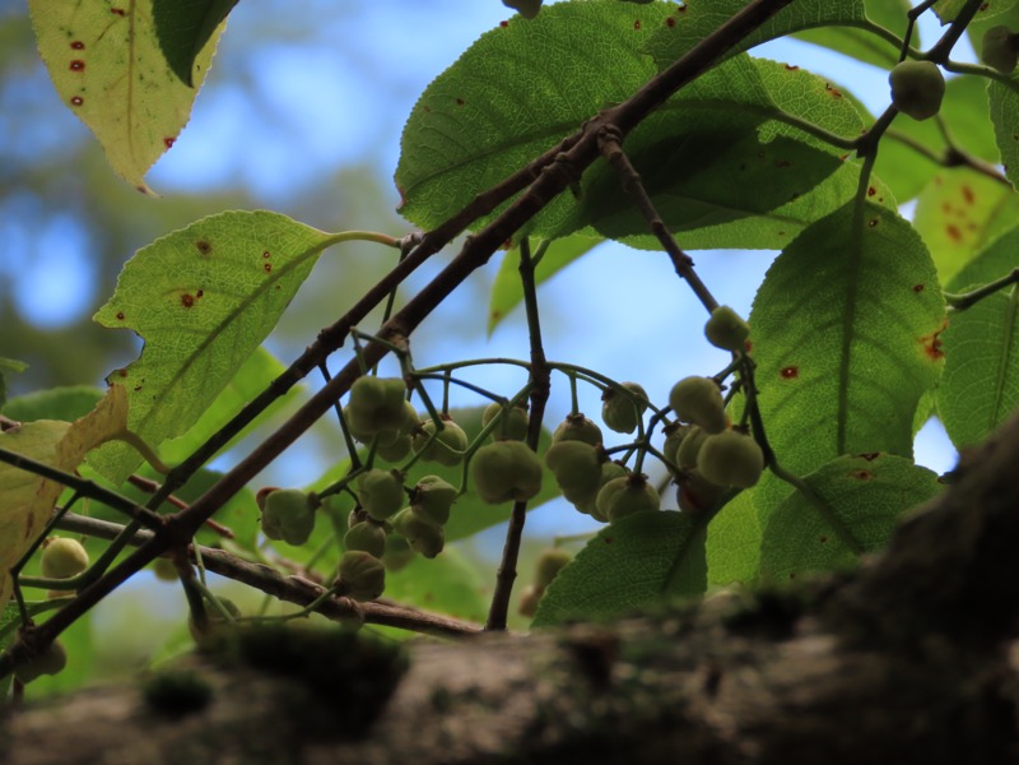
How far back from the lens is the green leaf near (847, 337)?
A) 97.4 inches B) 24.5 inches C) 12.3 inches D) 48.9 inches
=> C
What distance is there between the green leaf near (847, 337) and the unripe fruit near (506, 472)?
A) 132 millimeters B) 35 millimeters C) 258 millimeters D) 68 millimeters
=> D
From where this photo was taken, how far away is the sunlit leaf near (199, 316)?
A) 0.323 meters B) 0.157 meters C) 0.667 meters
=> A
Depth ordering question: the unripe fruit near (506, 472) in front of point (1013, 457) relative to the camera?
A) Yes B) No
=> B
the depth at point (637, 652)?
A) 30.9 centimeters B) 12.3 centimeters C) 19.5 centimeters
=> C
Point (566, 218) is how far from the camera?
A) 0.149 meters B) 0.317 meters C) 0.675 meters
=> B
